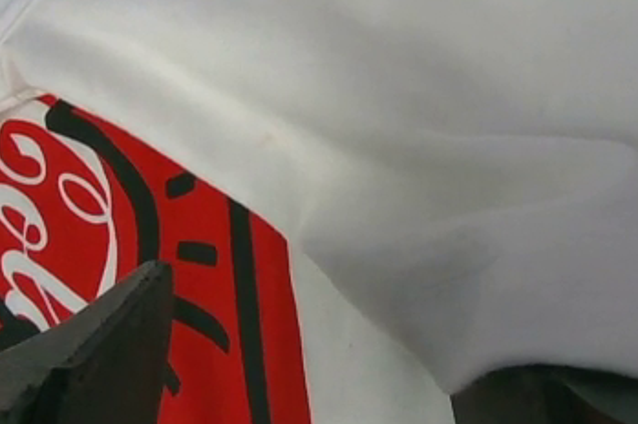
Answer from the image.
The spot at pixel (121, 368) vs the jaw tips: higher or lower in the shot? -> lower
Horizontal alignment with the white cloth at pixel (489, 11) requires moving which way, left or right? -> right
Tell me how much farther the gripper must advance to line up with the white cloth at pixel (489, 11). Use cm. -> roughly 4.3cm
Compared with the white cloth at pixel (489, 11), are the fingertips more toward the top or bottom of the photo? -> bottom
